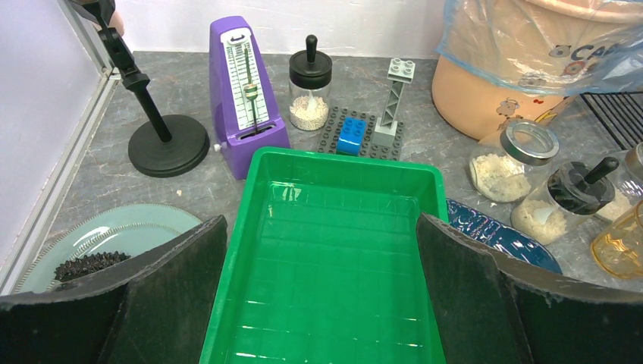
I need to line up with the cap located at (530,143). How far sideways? right: 26cm
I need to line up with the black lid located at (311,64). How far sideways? left: 2cm
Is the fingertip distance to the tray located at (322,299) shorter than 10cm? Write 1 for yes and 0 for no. 0
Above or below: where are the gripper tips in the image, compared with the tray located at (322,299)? above
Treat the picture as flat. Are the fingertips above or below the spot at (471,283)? above
